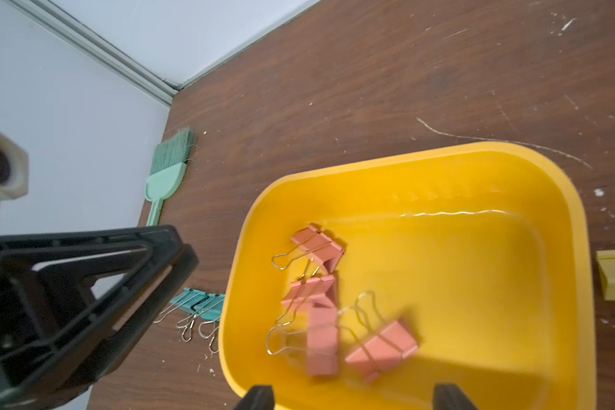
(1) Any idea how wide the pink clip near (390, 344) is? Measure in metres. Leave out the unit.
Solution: 0.029
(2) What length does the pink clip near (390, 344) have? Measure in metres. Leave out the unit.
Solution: 0.049
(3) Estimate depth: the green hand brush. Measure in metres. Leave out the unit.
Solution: 0.562
